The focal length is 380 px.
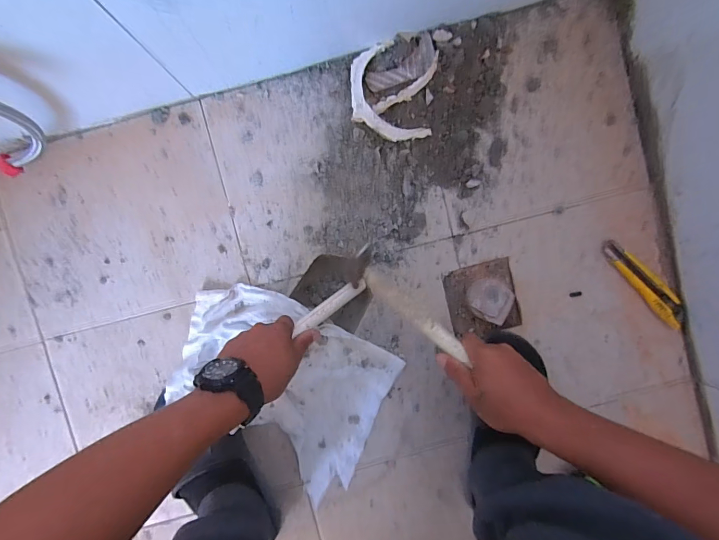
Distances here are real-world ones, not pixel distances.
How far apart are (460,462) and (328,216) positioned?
0.42m

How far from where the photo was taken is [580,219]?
1.853ft

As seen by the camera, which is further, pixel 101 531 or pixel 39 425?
pixel 39 425

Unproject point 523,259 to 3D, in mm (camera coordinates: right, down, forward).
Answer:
(243, -15, 570)

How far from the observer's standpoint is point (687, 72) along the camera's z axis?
0.48 metres

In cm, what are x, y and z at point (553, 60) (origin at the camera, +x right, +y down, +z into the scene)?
(28.2, -30.6, 56.1)

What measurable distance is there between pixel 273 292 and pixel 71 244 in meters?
0.29

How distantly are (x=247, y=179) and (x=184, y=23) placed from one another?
0.20 m

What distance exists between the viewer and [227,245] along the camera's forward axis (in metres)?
0.55

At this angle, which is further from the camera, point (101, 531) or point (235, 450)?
point (235, 450)

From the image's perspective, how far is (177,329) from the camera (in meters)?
0.55

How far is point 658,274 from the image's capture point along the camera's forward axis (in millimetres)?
575

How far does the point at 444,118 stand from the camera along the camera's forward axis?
54.1 cm

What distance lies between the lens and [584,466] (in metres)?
0.36

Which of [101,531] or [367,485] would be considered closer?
[101,531]

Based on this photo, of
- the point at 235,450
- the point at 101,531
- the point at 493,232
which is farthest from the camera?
the point at 493,232

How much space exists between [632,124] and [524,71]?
0.602 feet

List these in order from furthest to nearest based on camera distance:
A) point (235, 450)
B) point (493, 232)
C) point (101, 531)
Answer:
point (493, 232), point (235, 450), point (101, 531)

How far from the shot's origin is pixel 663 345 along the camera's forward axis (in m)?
0.58

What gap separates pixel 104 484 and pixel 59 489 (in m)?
0.03

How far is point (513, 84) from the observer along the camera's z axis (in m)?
0.56

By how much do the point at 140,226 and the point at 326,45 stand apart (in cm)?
36.1

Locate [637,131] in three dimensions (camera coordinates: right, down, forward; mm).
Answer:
(415, -207, 574)
